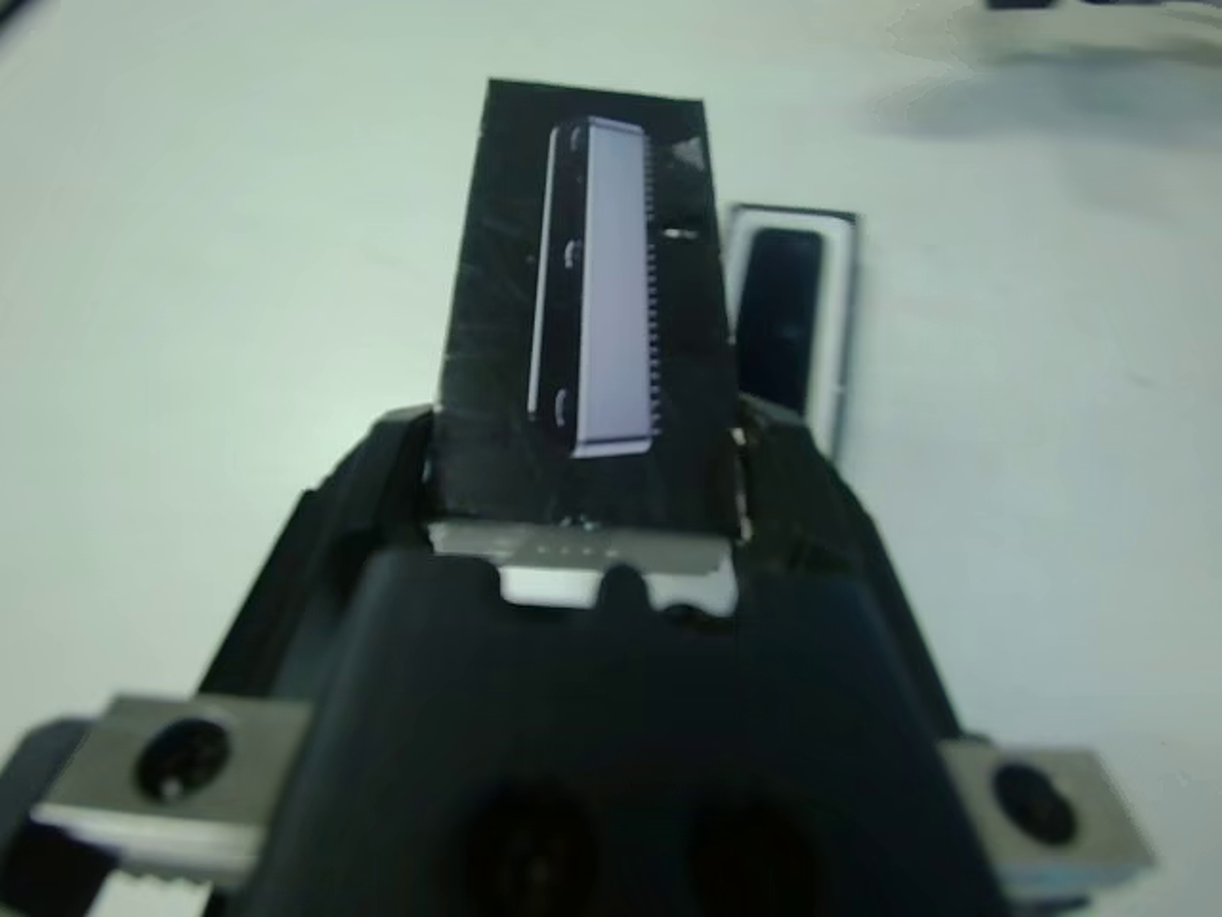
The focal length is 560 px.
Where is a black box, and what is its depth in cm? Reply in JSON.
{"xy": [592, 386], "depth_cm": 10.4}
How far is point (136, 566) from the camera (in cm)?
22.3
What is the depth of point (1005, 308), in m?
0.22
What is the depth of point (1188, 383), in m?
0.20
